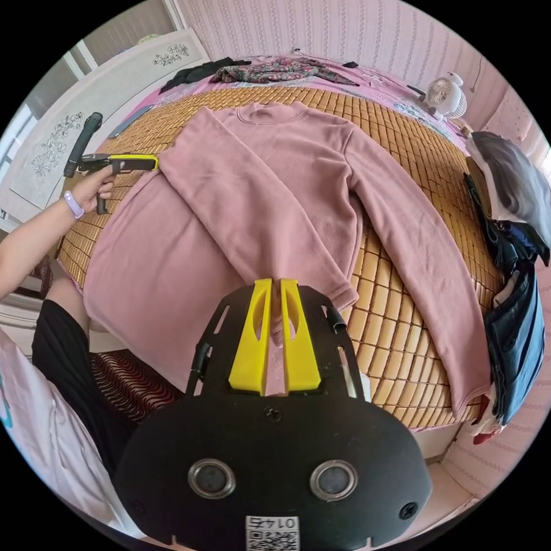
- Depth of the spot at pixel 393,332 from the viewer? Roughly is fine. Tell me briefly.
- 7 in or so.
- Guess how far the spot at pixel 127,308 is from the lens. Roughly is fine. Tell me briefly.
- I'd estimate 8 in.
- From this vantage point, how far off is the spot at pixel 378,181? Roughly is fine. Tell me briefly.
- Its depth is about 9 in.
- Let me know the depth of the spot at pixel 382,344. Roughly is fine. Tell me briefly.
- Roughly 7 in.
